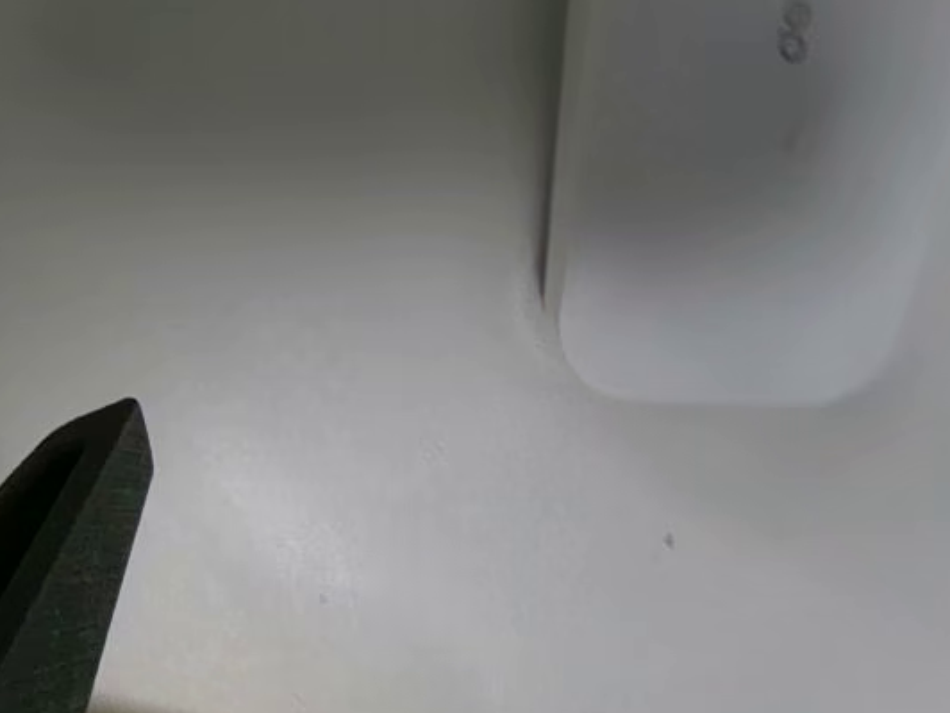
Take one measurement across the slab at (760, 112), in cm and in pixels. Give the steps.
Real size ≈ 6.4 cm
Edge pixels: (561, 94), (946, 130)
Size in the image = √((946 - 561)² + (130 - 94)²) = 387 px
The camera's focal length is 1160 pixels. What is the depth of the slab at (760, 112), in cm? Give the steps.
Distance from the camera = focal length × real size / size in the image = 1160 × 6.4 / 387 = 19.2 cm
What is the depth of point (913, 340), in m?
0.232
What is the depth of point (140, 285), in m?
0.200
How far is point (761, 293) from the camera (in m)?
0.193
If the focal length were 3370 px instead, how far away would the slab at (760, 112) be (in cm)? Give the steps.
Distance from the camera = focal length × real size / size in the image = 3370 × 6.4 / 387 = 55.7 cm
